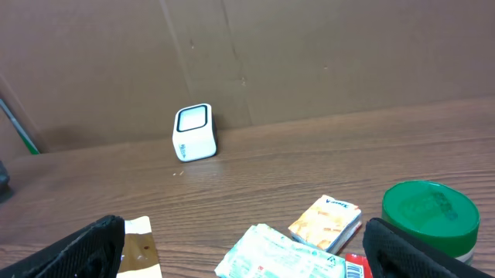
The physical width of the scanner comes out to 3.6 inches.
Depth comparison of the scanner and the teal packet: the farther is the scanner.
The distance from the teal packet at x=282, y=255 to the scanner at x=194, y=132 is 13.5 inches.
